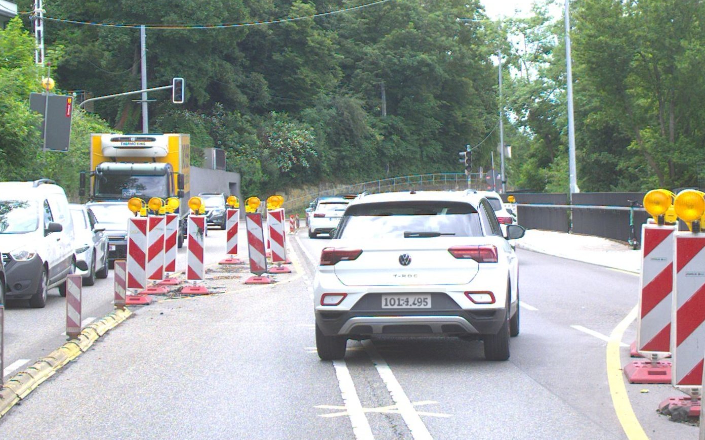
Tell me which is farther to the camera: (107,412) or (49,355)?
(49,355)

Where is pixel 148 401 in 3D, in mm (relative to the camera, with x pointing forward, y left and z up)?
(13041, 1538, -1357)

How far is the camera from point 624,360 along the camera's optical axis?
1599 centimetres

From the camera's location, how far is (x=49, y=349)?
17490 millimetres

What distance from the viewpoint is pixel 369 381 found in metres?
14.4

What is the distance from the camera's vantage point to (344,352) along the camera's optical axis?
15.3m

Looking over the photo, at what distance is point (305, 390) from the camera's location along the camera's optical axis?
45.7 ft

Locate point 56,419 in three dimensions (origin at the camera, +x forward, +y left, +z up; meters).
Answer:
(12.09, 2.07, -1.39)

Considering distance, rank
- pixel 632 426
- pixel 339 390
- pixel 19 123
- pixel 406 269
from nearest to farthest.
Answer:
pixel 632 426 → pixel 339 390 → pixel 406 269 → pixel 19 123

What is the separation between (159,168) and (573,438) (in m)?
37.9

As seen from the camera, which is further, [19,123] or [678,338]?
[19,123]

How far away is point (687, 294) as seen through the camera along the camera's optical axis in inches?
450

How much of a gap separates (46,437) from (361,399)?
295 centimetres

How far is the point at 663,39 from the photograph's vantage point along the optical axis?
44531 millimetres

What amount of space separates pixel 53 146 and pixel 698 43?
17955mm

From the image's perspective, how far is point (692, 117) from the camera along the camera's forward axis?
1797 inches

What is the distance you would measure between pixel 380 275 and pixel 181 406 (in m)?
2.67

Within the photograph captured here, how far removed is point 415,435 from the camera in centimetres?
1120

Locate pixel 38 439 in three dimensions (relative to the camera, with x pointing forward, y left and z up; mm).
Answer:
(11016, 2003, -1388)

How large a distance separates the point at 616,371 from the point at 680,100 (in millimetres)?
32251

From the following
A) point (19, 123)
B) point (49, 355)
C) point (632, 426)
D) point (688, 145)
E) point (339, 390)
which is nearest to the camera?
point (632, 426)

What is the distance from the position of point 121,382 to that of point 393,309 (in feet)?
7.85

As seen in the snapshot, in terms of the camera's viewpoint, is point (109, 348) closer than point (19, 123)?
Yes
